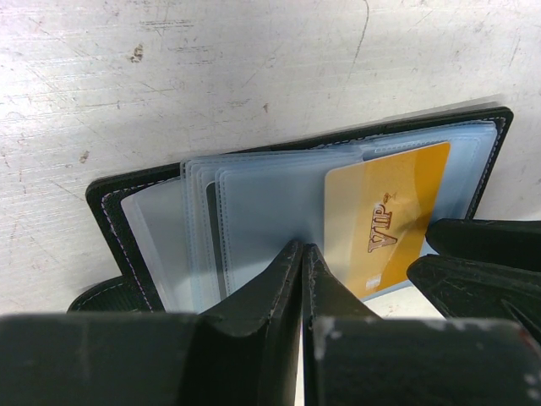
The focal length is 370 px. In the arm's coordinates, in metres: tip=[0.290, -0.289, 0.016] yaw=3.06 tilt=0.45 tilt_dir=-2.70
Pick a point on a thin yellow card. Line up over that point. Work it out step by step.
Thin yellow card: at (380, 190)
Going straight down, the gripper lands at: (295, 235)
Offset right in the image ≈ 0.033 m
Offset up in the image ≈ 0.020 m
Image right, in the arm's axes = (cos(yaw), sin(yaw)) = (cos(3.06), sin(3.06)) = (-0.997, 0.082)
Image up, in the arm's axes = (-sin(yaw), cos(yaw)) = (-0.082, -0.997)
Move = offset right · image right + offset up · image up = 0.033 · (-0.997, 0.082) + 0.020 · (-0.082, -0.997) = (-0.035, -0.017) m
New position = tip + move = (0.290, -0.289) + (-0.035, -0.017) = (0.255, -0.306) m
Length of the move = √((-0.035)² + (-0.017)²) = 0.039 m
Already lined up (within 0.02 m)? 0.039 ≥ 0.02, so no
